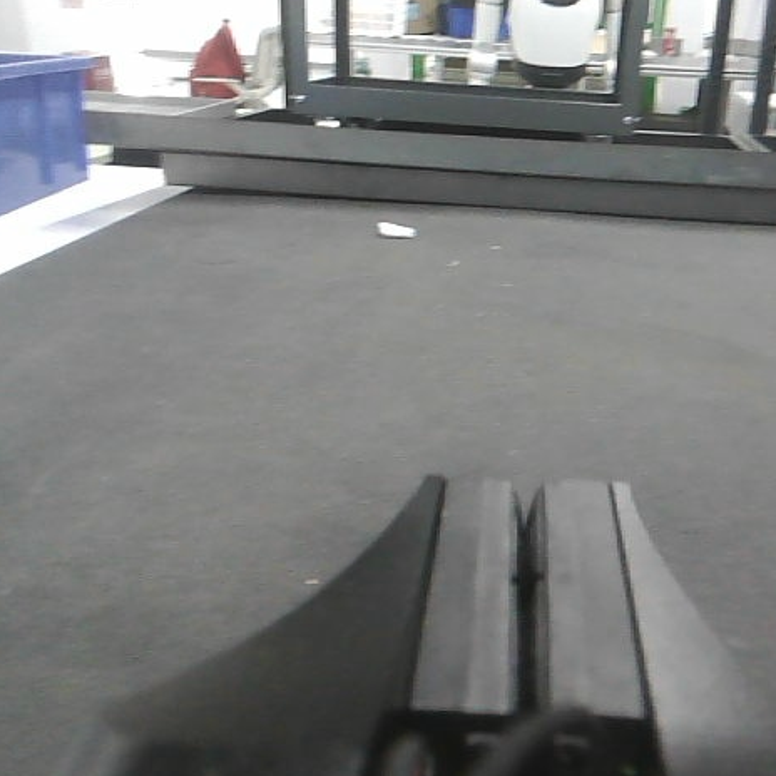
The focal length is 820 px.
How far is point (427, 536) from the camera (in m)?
0.101
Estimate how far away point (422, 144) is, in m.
0.969
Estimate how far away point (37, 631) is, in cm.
29.9
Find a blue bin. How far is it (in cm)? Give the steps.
Position in the image: (34, 129)
Edges: (41, 56), (41, 198)
Size in the image = 198 - 56 = 142 px
True size ≈ 15.5 cm
Distance from the camera = focal length · true size / size in the image = 820 · 15.5 / 142 = 89.5 cm
